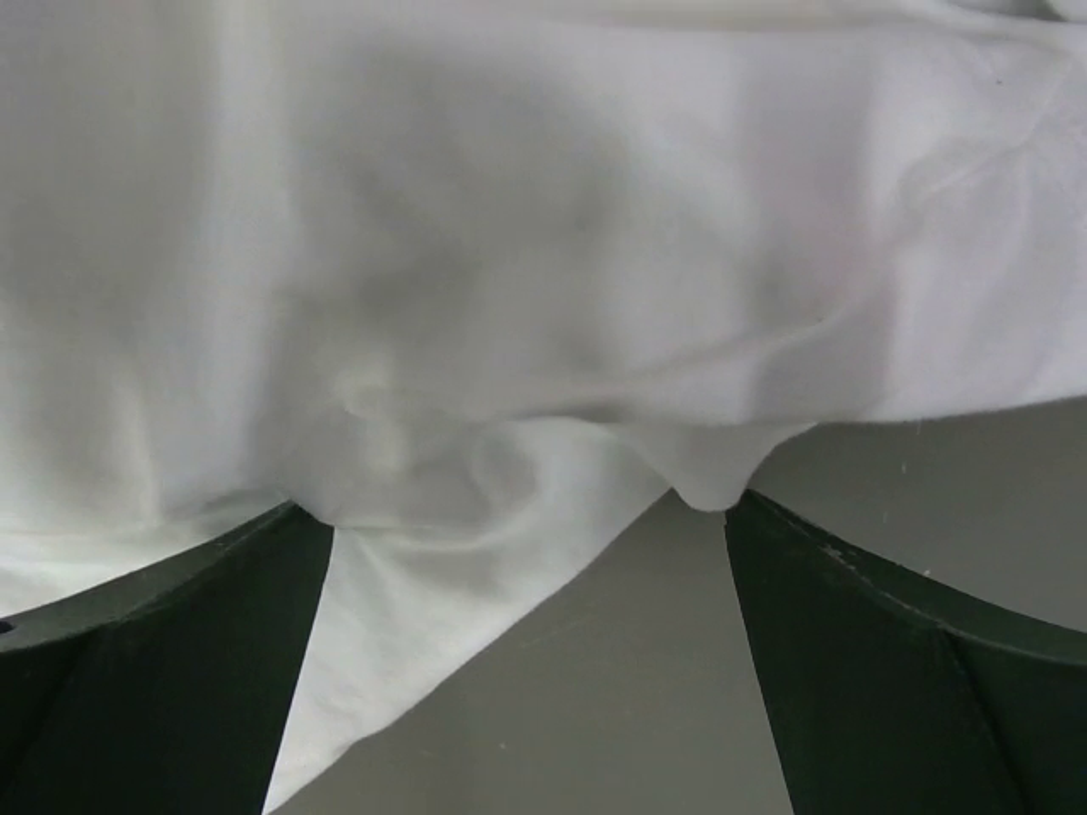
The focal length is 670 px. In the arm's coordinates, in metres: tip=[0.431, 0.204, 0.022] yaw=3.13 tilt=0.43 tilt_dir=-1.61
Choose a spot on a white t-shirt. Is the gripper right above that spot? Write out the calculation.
White t-shirt: pixel (510, 221)
Where the gripper would land: (526, 503)
Gap right in the picture ≈ -0.003 m
Gap up in the picture ≈ 0.064 m
Picture right, in the arm's axes = (cos(yaw), sin(yaw)) = (cos(3.13), sin(3.13)) = (-1.000, 0.012)
Picture up, in the arm's axes = (-sin(yaw), cos(yaw)) = (-0.012, -1.000)
Move = gap right * picture right + gap up * picture up = -0.003 * (-1.000, 0.012) + 0.064 * (-0.012, -1.000) = (0.002, -0.064) m
Target = tip + move = (0.431, 0.204) + (0.002, -0.064) = (0.433, 0.140) m
Distance to move = sqrt(0.002^2 + (-0.064)^2) = 0.064 m
Lined up (within 0.02 m)? 0.064 >= 0.02, so no
